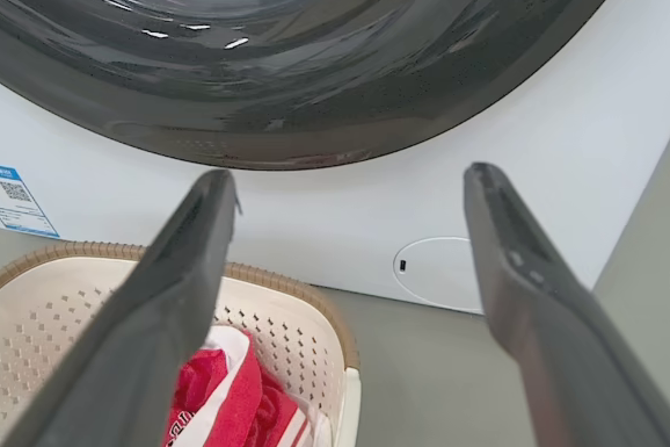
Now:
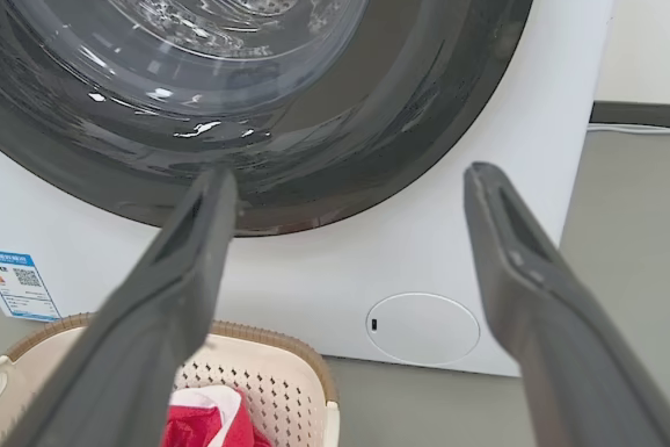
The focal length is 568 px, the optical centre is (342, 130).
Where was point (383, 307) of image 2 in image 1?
[413, 249]
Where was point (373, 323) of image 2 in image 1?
[402, 264]
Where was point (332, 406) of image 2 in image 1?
[351, 373]
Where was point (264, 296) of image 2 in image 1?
[277, 234]
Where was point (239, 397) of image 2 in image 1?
[247, 340]
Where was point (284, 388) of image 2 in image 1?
[298, 335]
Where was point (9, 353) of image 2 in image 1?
out of view
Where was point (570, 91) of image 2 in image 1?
out of view
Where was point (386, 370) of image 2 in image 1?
[411, 310]
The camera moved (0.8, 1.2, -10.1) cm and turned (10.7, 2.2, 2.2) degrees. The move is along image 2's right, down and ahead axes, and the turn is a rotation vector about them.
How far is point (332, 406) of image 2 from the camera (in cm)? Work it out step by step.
Match in image 1: (351, 373)
Lens distortion: small
With the camera's turn undone = (351, 373) rotated by (-10.7, -2.2, -2.2) degrees = (341, 511)
Shift in y = 511 - 406 = 105 px
Pixels from centre = 511 - 130 = 381 px
Depth = (focal length * move down - pixels from centre * move ahead) / shift = (568 * 1.2 - 381 * (-10.1)) / 105 = (681.6 - (-3848.1)) / 105 = 4529.7 / 105 = 43.1 cm
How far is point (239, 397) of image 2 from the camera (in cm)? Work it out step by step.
Match in image 1: (247, 340)
Lens distortion: small
With the camera's turn undone = (247, 340) rotated by (-10.7, -2.2, -2.2) degrees = (225, 478)
Shift in y = 478 - 397 = 81 px
Pixels from centre = 478 - 130 = 348 px
Depth = (focal length * move down - pixels from centre * move ahead) / shift = (568 * 1.2 - 348 * (-10.1)) / 81 = (681.6 - (-3514.8)) / 81 = 4196.4 / 81 = 51.8 cm
